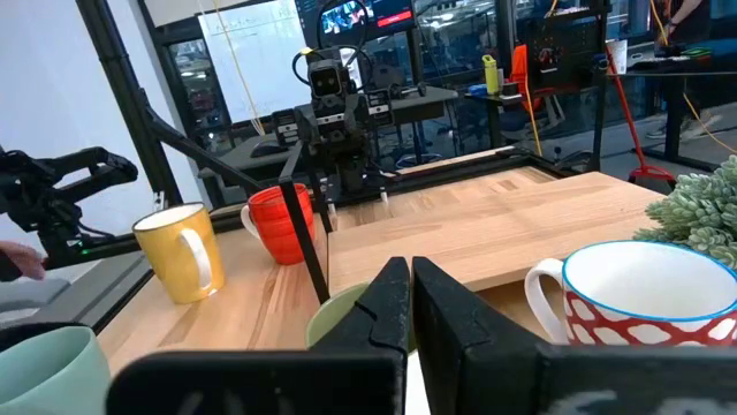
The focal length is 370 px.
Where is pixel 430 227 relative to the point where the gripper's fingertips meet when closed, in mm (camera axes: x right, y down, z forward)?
(60, 5, 373)

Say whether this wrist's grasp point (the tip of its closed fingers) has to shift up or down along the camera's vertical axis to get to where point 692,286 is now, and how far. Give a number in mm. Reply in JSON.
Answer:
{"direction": "down", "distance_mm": 26}

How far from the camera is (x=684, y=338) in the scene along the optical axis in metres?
0.183

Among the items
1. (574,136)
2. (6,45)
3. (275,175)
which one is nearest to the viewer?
(275,175)

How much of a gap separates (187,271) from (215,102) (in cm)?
313.5

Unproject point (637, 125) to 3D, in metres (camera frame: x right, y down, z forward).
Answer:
(2.502, -0.803, 3.550)

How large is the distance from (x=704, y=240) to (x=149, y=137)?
784 millimetres

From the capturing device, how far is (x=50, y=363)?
299mm

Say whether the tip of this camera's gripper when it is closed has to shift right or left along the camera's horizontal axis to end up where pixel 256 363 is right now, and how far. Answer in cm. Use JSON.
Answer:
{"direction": "left", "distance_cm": 2.2}

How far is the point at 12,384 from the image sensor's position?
11.22 inches

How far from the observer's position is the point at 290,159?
36.7 cm

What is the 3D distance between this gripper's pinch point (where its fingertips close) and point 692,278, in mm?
206

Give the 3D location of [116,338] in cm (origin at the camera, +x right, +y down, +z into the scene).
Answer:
(-32.1, 16.0, 46.1)

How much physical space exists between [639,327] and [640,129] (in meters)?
4.176

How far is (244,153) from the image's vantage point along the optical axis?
1.219 meters

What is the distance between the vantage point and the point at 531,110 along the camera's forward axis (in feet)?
7.835

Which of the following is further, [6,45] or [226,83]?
[226,83]

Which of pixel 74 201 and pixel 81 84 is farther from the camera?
pixel 81 84

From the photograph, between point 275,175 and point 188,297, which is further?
point 275,175

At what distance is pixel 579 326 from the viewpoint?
0.221 metres

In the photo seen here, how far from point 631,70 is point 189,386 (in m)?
3.190

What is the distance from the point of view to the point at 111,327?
48.8 cm

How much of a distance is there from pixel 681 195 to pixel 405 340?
32.5 centimetres

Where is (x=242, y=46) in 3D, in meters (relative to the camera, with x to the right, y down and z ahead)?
(-1.051, -1.282, 2.945)

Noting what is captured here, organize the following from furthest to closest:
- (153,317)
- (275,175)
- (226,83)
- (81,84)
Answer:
1. (226,83)
2. (81,84)
3. (275,175)
4. (153,317)

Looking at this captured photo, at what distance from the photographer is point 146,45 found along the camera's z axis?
3050 millimetres

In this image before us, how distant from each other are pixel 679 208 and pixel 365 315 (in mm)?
297
